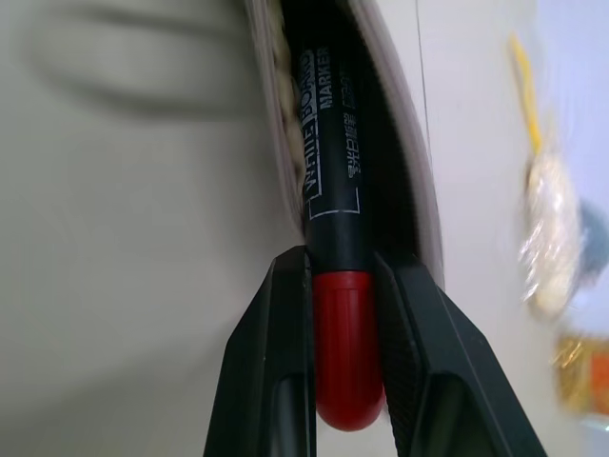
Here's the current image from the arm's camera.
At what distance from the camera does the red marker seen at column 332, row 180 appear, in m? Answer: 0.095 m
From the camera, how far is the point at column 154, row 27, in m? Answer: 0.126 m
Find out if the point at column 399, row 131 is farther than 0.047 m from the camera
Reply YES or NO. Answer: YES
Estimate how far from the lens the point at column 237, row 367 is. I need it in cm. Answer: 6.2 cm
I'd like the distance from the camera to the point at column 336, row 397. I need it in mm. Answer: 80 mm
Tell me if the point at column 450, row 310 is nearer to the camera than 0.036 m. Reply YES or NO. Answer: NO
